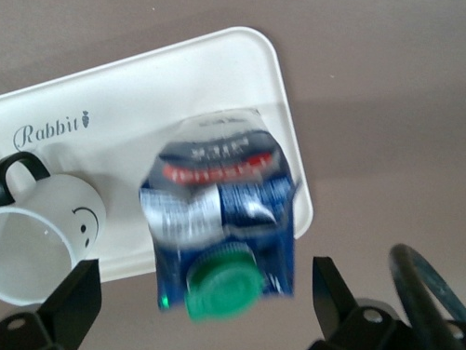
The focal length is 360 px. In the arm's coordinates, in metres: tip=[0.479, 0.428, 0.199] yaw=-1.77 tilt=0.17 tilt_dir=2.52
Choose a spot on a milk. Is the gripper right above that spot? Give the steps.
Milk: at (219, 196)
Going straight down, the gripper lands at: (208, 252)
Error right in the picture ≈ 0.004 m
Error up in the picture ≈ 0.020 m
Picture right, in the arm's axes = (cos(yaw), sin(yaw)) = (cos(-1.77), sin(-1.77)) = (-0.198, -0.980)
Picture up, in the arm's axes = (-sin(yaw), cos(yaw)) = (0.980, -0.198)
Move = error right * picture right + error up * picture up = 0.004 * (-0.198, -0.980) + 0.020 * (0.980, -0.198) = (0.019, -0.008) m
Goal = tip + move = (0.479, 0.428) + (0.019, -0.008) = (0.498, 0.420) m
Distance to move = sqrt(0.019^2 + (-0.008)^2) = 0.021 m
Lined up (within 0.02 m)? 0.021 >= 0.02, so no
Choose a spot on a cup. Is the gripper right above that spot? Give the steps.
Cup: at (28, 238)
Going straight down, the gripper lands at: (208, 252)
Error right in the picture ≈ -0.202 m
Error up in the picture ≈ -0.094 m (measured parallel to the ground, though from here the point appears above the landing spot)
Picture right, in the arm's axes = (cos(yaw), sin(yaw)) = (cos(-1.77), sin(-1.77)) = (-0.198, -0.980)
Picture up, in the arm's axes = (-sin(yaw), cos(yaw)) = (0.980, -0.198)
Move = error right * picture right + error up * picture up = -0.202 * (-0.198, -0.980) + (-0.094) * (0.980, -0.198) = (-0.052, 0.217) m
Goal = tip + move = (0.479, 0.428) + (-0.052, 0.217) = (0.427, 0.645) m
Distance to move = sqrt((-0.052)^2 + 0.217^2) = 0.223 m
Lined up (within 0.02 m)? 0.223 >= 0.02, so no
